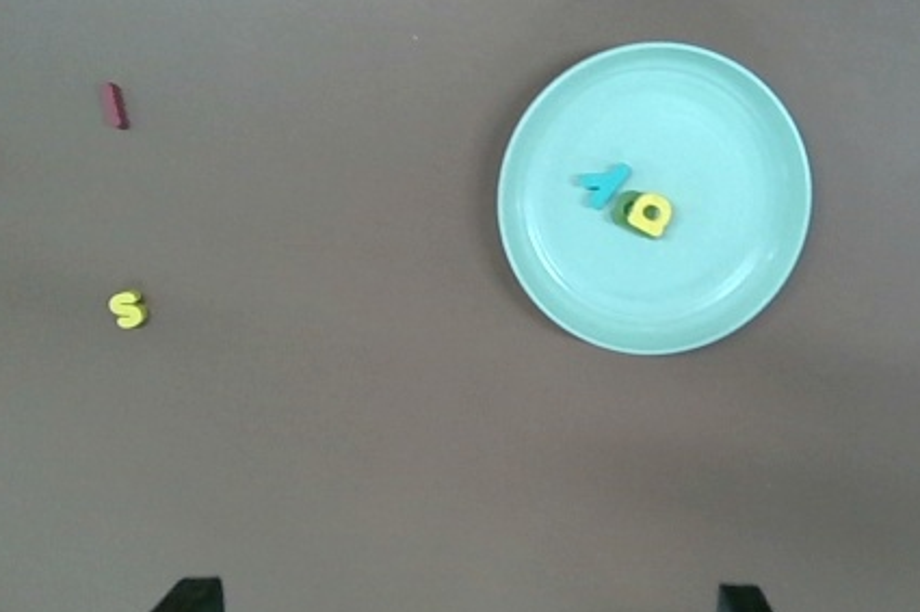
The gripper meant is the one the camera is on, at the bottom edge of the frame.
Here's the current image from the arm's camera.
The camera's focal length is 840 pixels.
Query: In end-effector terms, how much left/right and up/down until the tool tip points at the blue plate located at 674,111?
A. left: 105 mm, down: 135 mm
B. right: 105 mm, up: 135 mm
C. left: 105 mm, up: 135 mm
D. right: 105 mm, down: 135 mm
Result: B. right: 105 mm, up: 135 mm
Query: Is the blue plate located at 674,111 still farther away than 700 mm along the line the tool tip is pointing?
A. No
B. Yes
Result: A. No
